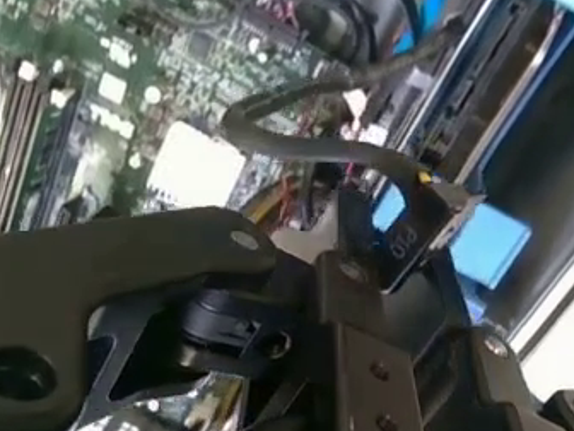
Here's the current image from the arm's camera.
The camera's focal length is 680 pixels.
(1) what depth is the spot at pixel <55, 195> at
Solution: Roughly 0.422 m.
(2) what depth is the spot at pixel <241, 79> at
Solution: Roughly 0.370 m.
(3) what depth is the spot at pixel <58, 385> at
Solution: Roughly 0.071 m.
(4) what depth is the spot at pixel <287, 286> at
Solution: Roughly 0.115 m.
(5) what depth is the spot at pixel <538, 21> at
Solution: Roughly 0.203 m.
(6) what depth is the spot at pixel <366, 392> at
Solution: Roughly 0.085 m.
